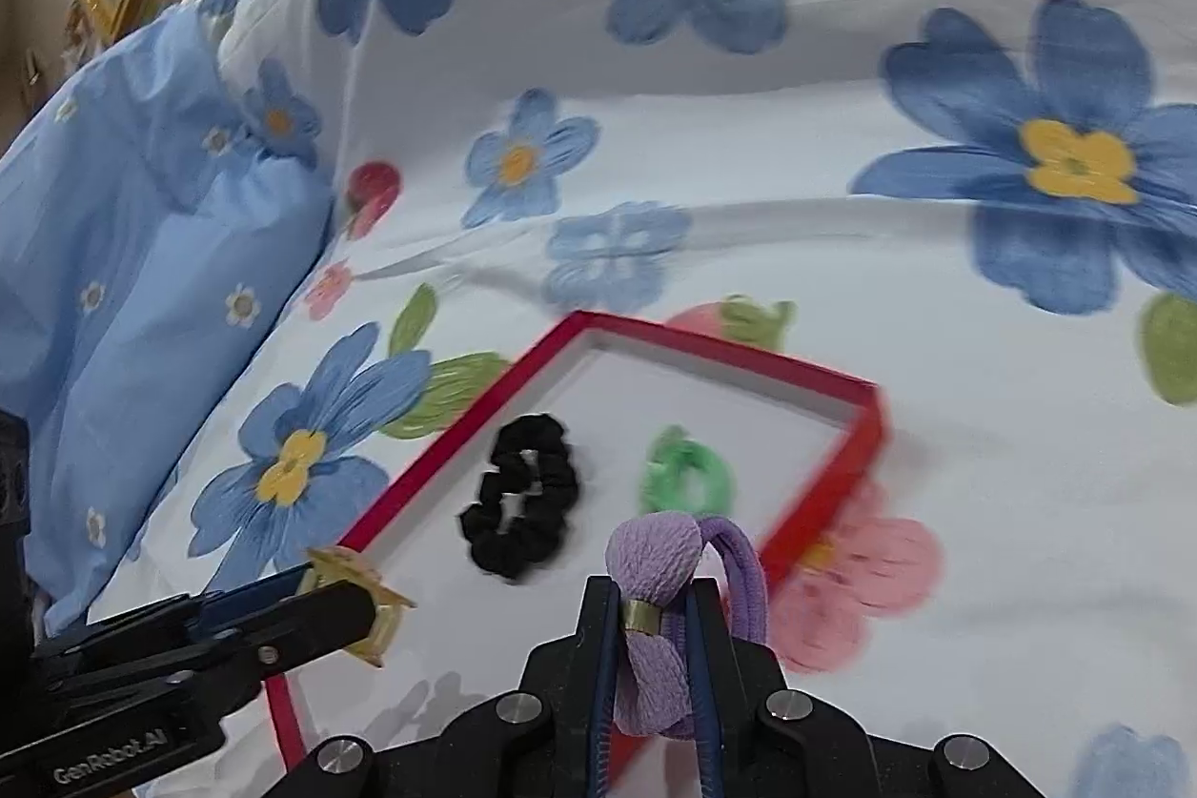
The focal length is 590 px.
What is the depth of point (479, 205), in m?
0.48
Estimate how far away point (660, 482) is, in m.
0.25
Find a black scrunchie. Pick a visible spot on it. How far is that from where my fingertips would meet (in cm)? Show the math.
Where the fingertips would meet: pixel (649, 605), depth ~ 12.9 cm
Black scrunchie: pixel (545, 479), depth ~ 28.1 cm
Ahead = object depth - fingertip depth = 28.1 - 12.9 = 15.2 cm
Right of the fingertips ~ -4.9 cm
Down from the fingertips ~ -1.9 cm
Total distance = sqrt(ahead**2 + right**2 + down**2) = sqrt(15.2**2 + (-4.9)**2 + (-1.9)**2) = 16.1 cm
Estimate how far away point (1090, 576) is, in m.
0.15
